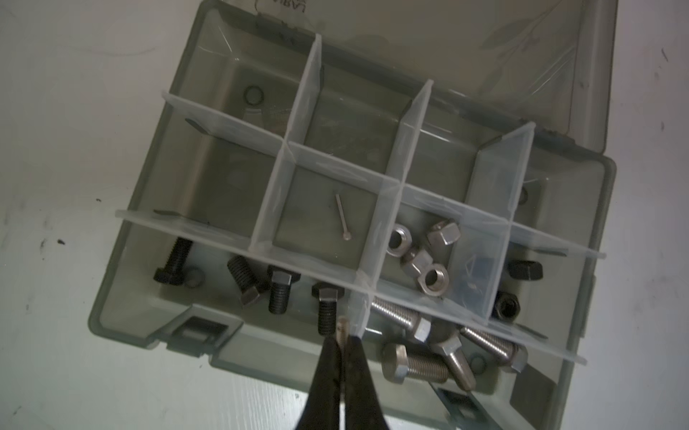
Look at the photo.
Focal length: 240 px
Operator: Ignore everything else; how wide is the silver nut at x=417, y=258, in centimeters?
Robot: About 2.3 centimeters.
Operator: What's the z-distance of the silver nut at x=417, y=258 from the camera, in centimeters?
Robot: About 17.4 centimeters.
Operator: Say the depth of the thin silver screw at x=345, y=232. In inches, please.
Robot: About 7.5 inches.
